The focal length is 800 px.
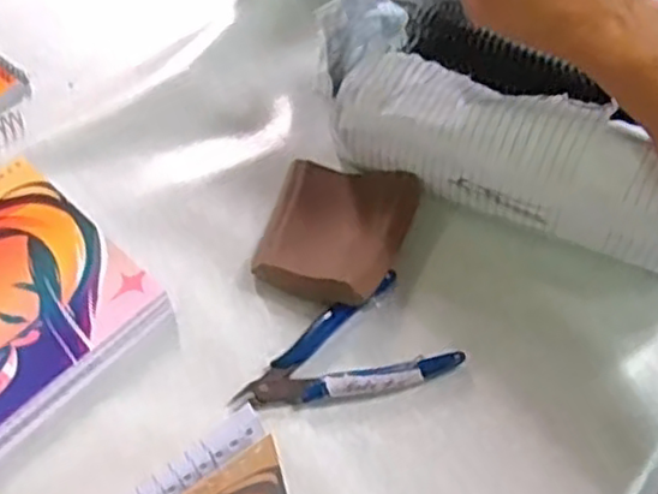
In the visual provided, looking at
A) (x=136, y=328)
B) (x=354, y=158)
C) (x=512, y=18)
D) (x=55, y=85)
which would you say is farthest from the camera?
(x=55, y=85)

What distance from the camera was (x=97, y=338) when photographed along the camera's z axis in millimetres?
454

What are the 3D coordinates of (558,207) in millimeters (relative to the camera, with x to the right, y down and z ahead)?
(131, -23, 456)

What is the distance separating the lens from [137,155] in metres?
0.536

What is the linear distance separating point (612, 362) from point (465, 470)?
0.357 feet

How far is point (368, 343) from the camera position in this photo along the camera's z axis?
46.5 cm

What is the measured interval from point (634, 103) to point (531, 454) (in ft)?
0.624

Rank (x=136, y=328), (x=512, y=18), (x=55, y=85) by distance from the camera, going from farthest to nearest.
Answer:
(x=55, y=85) → (x=136, y=328) → (x=512, y=18)

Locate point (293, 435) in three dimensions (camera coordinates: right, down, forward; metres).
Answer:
(-0.019, 0.101, 0.434)

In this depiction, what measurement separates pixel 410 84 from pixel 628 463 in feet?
0.804

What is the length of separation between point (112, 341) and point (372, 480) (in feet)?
0.539

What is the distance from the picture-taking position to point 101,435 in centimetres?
44.6

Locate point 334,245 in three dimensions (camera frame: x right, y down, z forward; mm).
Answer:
(3, -1, 487)

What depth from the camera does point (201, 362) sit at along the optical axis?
0.467 m

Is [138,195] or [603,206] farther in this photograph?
[138,195]

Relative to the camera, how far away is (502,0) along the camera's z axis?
41.2 cm

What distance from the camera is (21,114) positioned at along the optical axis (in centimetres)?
56.8

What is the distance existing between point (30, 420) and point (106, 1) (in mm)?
342

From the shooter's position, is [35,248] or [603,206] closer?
[603,206]

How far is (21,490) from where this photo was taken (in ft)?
1.401

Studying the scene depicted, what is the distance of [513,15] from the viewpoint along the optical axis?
41.2cm

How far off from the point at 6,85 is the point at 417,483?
0.400m

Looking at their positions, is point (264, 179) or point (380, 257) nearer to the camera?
point (380, 257)
